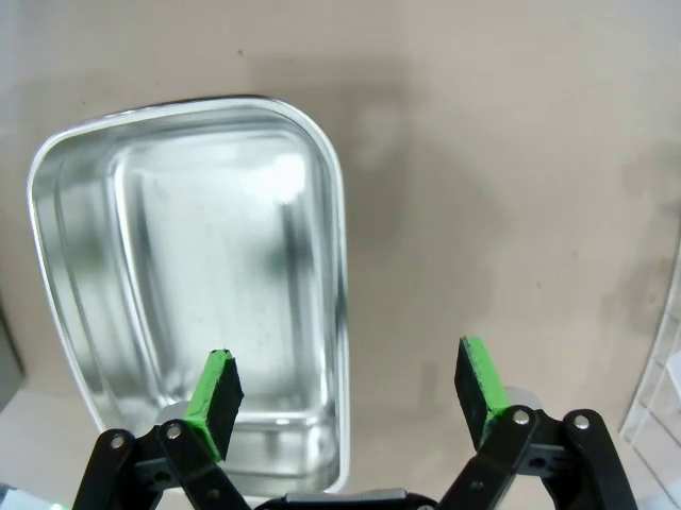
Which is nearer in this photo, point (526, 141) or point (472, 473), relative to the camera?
point (472, 473)

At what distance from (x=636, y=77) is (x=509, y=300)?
14.9 centimetres

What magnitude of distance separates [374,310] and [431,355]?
4.3 centimetres

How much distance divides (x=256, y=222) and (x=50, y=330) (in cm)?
16.7

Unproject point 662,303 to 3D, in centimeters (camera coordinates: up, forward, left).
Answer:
(-2.7, 19.6, -21.7)

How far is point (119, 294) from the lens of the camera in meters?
0.193

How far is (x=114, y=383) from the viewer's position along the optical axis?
0.706 feet

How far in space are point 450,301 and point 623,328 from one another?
0.129 m

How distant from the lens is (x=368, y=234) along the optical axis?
18.2 centimetres

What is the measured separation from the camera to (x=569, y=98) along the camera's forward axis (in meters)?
0.157

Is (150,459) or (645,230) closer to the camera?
(150,459)

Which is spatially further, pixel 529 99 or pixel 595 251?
pixel 595 251

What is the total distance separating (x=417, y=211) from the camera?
7.00 inches

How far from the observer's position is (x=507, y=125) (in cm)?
16.3

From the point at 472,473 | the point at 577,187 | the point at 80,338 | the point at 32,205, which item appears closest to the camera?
the point at 472,473

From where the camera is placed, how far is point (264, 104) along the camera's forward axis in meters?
0.113

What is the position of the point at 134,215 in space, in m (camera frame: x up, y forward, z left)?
(0.025, 0.178, 0.105)

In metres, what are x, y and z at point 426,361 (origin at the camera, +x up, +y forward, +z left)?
(-0.054, 0.206, -0.047)

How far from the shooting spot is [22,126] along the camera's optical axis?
0.158 metres

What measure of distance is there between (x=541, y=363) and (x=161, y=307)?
0.223 metres

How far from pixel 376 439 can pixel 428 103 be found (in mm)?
195

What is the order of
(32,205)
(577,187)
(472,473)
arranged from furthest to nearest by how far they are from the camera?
(577,187), (32,205), (472,473)

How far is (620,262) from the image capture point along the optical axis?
0.186 meters
